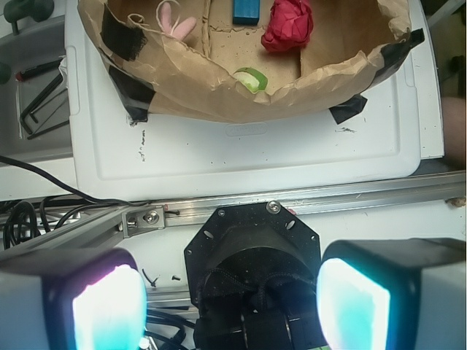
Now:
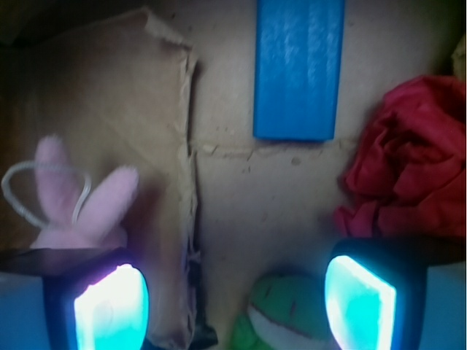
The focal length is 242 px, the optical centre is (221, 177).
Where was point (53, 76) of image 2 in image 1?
out of view
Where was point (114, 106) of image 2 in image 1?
[174, 11]
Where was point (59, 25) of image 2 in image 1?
out of view
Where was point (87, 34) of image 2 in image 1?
out of view
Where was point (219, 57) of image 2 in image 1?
out of view
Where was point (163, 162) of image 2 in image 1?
[194, 33]
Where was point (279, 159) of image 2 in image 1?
[241, 32]
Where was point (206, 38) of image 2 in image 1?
out of view
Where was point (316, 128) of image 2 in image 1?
[253, 14]
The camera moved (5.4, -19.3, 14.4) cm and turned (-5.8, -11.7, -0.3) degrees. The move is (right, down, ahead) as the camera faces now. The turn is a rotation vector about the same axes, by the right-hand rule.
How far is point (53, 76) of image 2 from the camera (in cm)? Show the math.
Match in image 1: out of view, so can't triangulate
Depth ~ 12.5 cm
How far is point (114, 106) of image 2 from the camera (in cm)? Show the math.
Match in image 1: (174, 11)
Lens distortion: too large to triangulate
Depth ~ 12.0 cm
